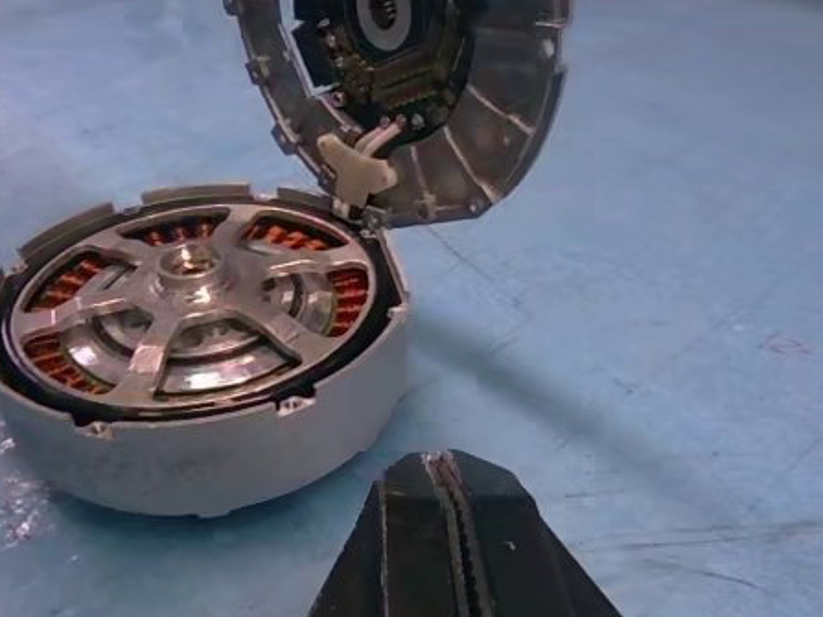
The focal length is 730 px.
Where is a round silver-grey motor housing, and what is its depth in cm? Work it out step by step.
Location: (194, 350)
Opposite edges: (0, 406), (403, 291)
Span in the image = sqrt((403 - 0)**2 + (406 - 291)**2) = 419 px
True span ~ 8.8 cm
Distance = focal length * true span / span in the image = 730 * 8.8 / 419 = 15.3 cm
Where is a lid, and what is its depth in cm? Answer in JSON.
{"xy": [409, 80], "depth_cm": 16.0}
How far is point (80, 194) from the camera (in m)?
0.281
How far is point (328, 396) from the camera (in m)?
0.140
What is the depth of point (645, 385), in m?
0.187
